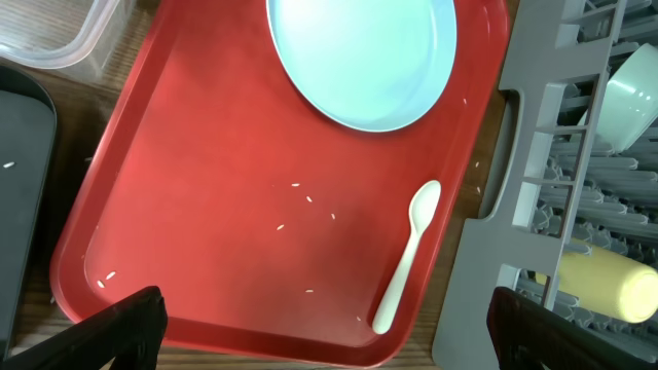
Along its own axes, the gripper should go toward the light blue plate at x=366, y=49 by 3.3 centimetres to the right and 5.1 centimetres up.
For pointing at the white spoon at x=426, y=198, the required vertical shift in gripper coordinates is down.
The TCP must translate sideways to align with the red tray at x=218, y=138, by 8.2 centimetres to the left.
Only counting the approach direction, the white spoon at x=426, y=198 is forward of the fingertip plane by 22.1 centimetres.
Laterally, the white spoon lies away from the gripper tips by 9.6 centimetres to the right.
